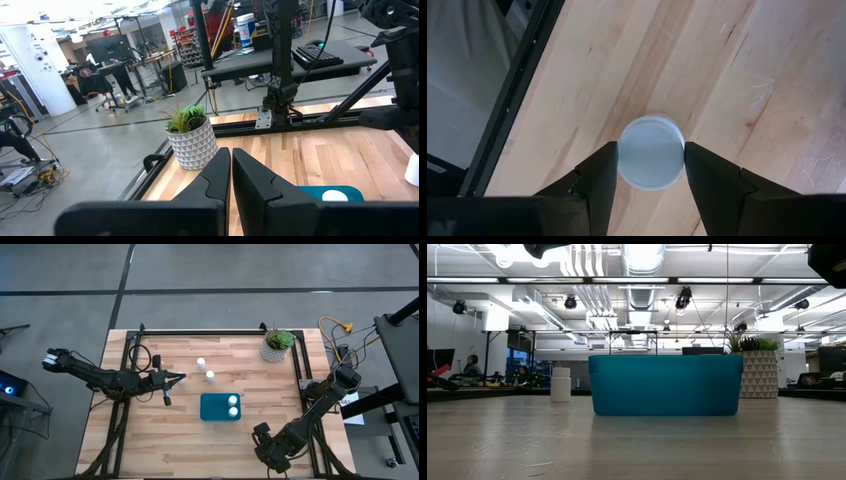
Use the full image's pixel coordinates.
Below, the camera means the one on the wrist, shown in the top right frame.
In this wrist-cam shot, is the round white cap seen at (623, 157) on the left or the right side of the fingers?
Left
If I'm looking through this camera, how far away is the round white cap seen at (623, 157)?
~4.4 inches
